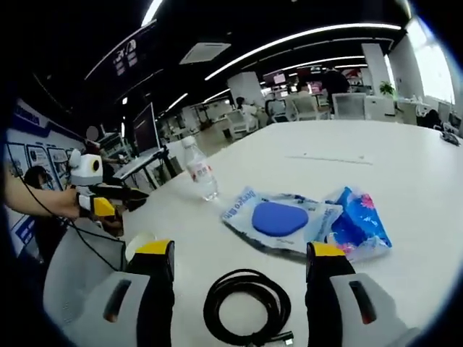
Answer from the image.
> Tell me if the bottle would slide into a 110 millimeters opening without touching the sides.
yes
